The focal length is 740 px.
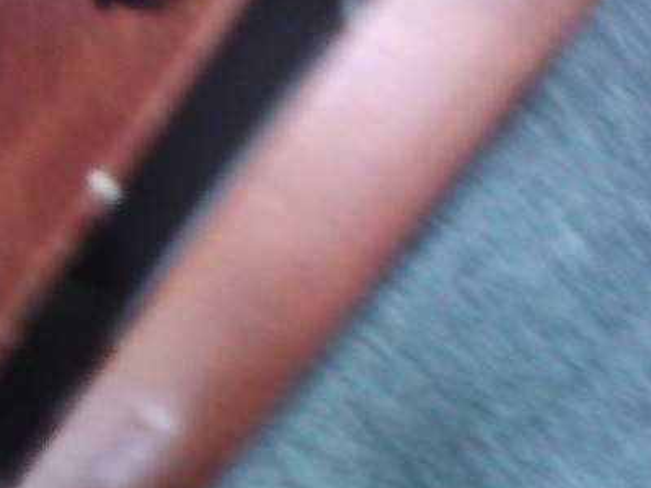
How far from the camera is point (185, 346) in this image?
0.09 meters

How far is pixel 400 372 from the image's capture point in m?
0.12

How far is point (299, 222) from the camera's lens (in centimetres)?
8.6

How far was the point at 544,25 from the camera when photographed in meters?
0.08

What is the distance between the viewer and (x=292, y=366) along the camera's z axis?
8.8cm

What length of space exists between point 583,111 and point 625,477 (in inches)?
2.34

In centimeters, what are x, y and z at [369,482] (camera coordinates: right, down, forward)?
(0.7, 3.9, 12.0)

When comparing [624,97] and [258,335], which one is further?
[624,97]

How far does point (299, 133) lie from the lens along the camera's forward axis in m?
0.09

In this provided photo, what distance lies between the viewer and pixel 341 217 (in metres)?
0.09

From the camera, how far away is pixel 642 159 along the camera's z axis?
11.5 centimetres

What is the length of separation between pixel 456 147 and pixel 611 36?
0.152 feet

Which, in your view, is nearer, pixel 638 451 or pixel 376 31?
pixel 376 31

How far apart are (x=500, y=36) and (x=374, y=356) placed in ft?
0.18

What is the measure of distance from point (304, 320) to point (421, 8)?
3.7cm

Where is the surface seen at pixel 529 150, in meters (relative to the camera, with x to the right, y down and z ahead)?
(0.032, -0.015, 0.116)

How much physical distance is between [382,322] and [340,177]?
3.9cm

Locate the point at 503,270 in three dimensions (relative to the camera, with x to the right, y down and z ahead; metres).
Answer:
(0.028, 0.004, 0.117)

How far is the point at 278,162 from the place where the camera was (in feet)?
0.28

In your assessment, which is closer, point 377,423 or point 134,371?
point 134,371
